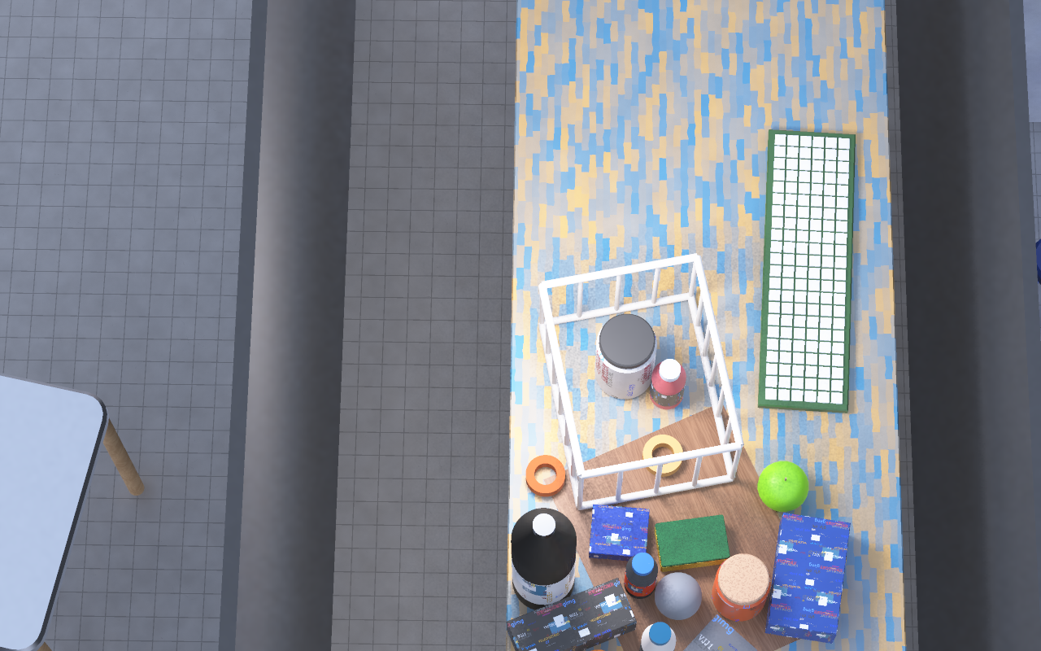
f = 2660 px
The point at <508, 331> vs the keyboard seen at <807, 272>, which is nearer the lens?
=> The keyboard seen at <807, 272>.
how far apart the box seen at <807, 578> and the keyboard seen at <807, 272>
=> 1.6 feet.
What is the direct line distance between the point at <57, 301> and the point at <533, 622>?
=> 4.9 feet.
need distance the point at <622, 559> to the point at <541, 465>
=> 0.6 feet.
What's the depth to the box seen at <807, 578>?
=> 12.2 feet.
